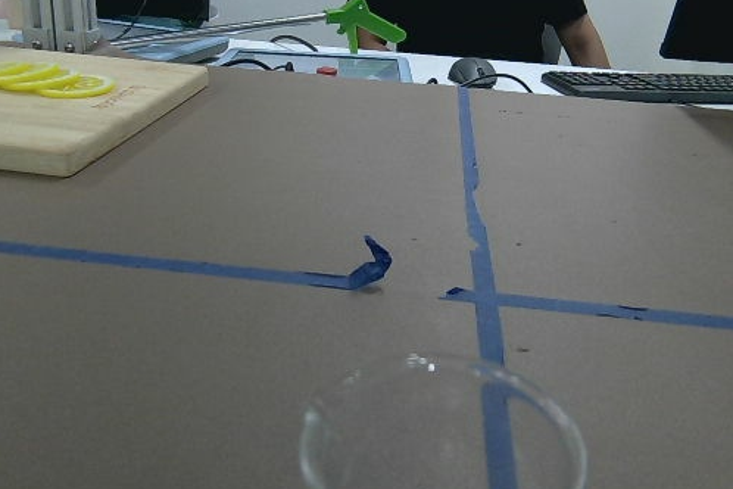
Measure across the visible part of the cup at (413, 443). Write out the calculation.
True size: about 9.1 cm
Edges: (301, 443), (582, 443)
Size in pixels = 582 - 301 = 281 px
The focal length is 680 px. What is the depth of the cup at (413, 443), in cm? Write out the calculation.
Depth = focal length * true size / size in pixels = 680 * 9.1 / 281 = 22.0 cm
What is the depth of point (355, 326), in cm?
27.9
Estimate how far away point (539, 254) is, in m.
0.350
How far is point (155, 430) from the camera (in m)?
0.217
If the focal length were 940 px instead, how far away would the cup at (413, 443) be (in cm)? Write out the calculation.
Depth = focal length * true size / size in pixels = 940 * 9.1 / 281 = 30.4 cm
